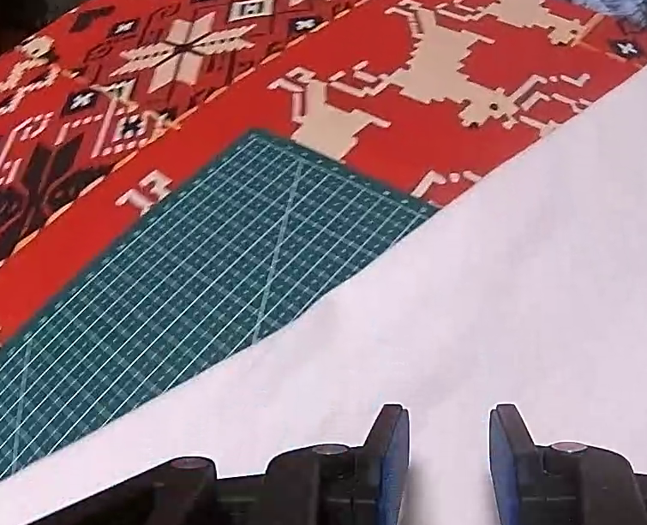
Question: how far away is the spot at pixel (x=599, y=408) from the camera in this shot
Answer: Maybe 20.6 cm.

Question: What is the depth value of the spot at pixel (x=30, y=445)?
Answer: 22.5 cm.

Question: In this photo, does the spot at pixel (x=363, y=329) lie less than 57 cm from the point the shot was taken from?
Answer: Yep

